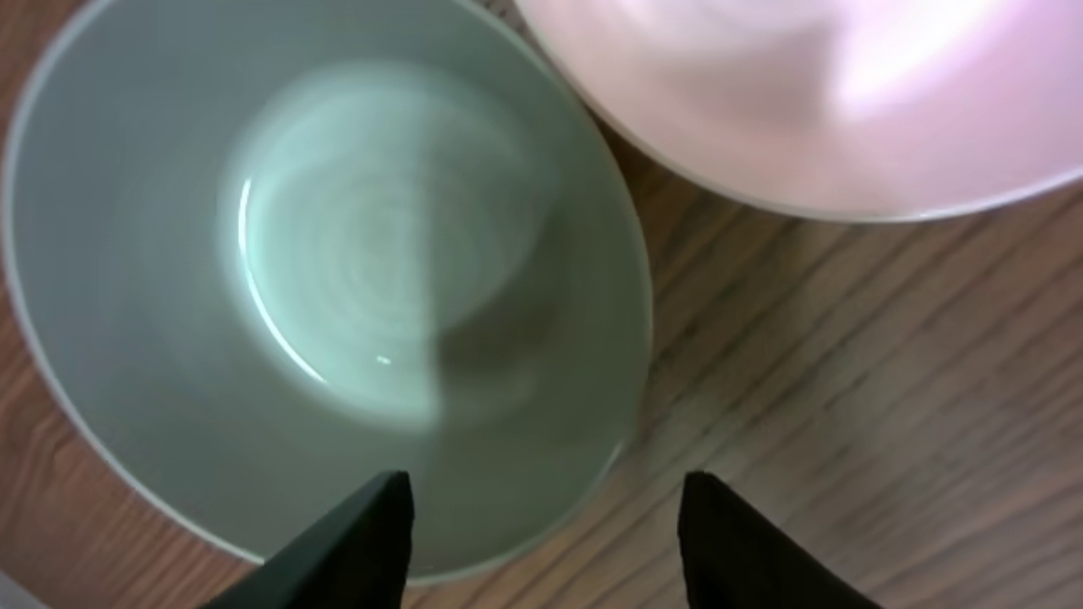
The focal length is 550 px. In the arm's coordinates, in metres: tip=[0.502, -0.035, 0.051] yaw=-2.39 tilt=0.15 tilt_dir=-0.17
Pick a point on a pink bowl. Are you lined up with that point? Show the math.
Pink bowl: pixel (813, 87)
Spot straight below the gripper: (554, 378)
Offset right in the picture ≈ 0.056 m
Offset up in the picture ≈ 0.071 m
Picture right, in the arm's axes = (cos(yaw), sin(yaw)) = (cos(-2.39), sin(-2.39)) = (-0.731, -0.683)
Picture up, in the arm's axes = (-sin(yaw), cos(yaw)) = (0.683, -0.731)
Move = offset right × picture right + offset up × picture up = 0.056 × (-0.731, -0.683) + 0.071 × (0.683, -0.731) = (0.008, -0.090) m
New position = tip + move = (0.502, -0.035) + (0.008, -0.090) = (0.510, -0.125) m
Length of the move = √(0.008² + (-0.090)²) = 0.090 m
Lined up (within 0.02 m)? 0.090 ≥ 0.02, so no
